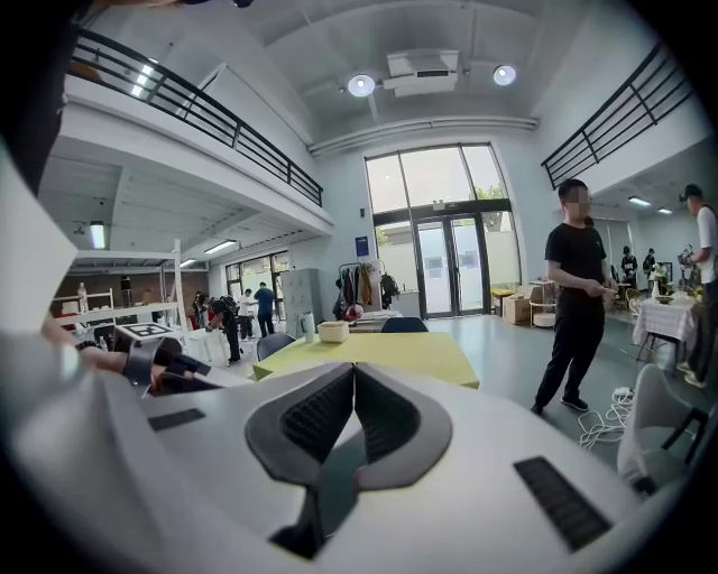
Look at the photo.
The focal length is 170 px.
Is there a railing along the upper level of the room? Yes, there is.
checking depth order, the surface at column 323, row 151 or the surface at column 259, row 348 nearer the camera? The surface at column 259, row 348
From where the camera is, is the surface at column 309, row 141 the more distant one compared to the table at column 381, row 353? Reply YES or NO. YES
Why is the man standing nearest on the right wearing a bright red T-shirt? His T-shirt is black, not bright red.
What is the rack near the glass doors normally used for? Hanging clothes
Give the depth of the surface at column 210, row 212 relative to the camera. 2.26 meters
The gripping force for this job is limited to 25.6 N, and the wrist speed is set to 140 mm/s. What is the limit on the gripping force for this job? The gripping force is limited to 25.6 N.
